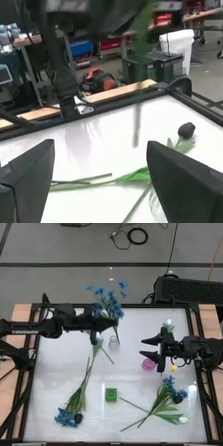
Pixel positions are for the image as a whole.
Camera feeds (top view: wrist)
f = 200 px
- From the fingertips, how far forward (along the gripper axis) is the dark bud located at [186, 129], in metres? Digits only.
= 0.344
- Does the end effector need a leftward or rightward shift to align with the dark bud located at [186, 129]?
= right
